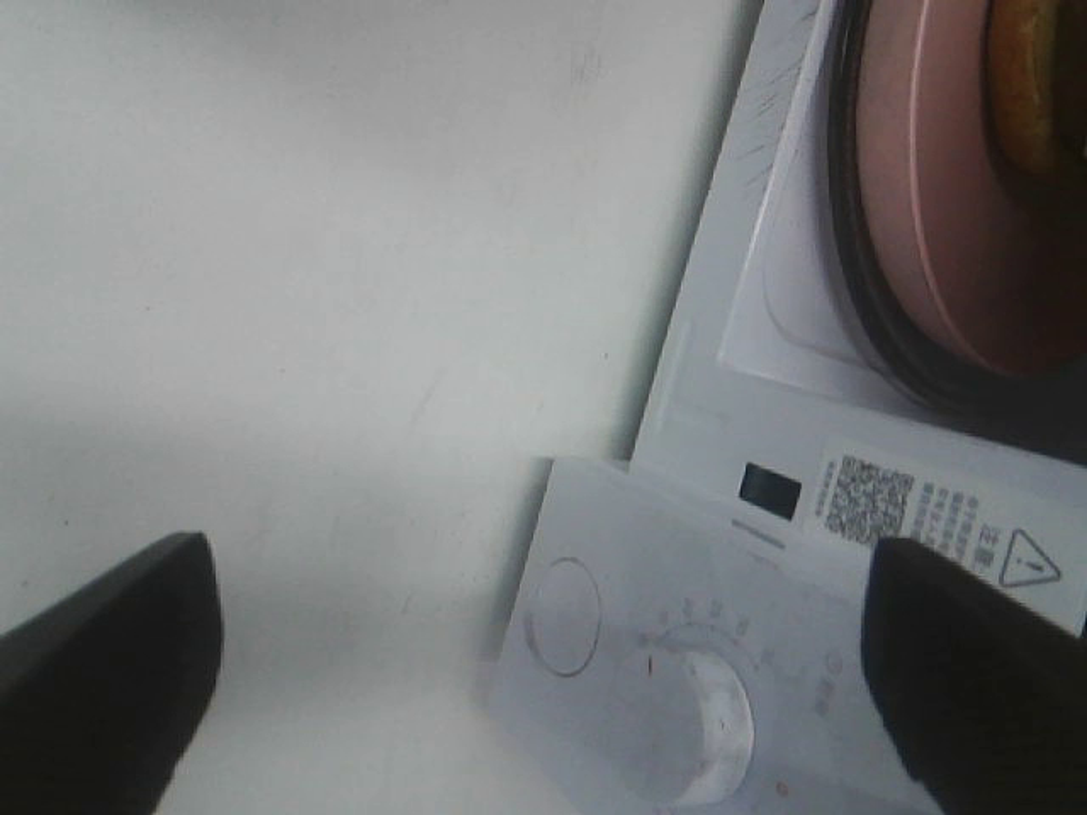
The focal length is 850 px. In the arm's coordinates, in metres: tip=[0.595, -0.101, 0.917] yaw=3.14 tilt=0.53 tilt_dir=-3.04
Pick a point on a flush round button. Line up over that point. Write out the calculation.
Flush round button: at (564, 610)
Where the gripper would land: (254, 331)
Gap right in the picture ≈ 0.081 m
Gap up in the picture ≈ -0.096 m
Picture right, in the arm's axes = (cos(yaw), sin(yaw)) = (cos(3.14), sin(3.14)) = (-1.000, 0.002)
Picture up, in the arm's axes = (-sin(yaw), cos(yaw)) = (-0.002, -1.000)
Move = gap right × picture right + gap up × picture up = 0.081 × (-1.000, 0.002) + (-0.096) × (-0.002, -1.000) = (-0.081, 0.096) m
New position = tip + move = (0.595, -0.101) + (-0.081, 0.096) = (0.514, -0.005) m
Distance to move = √((-0.081)² + 0.096²) = 0.126 m
Lined up before moving (within 0.02 m)? 0.126 ≥ 0.02, so no
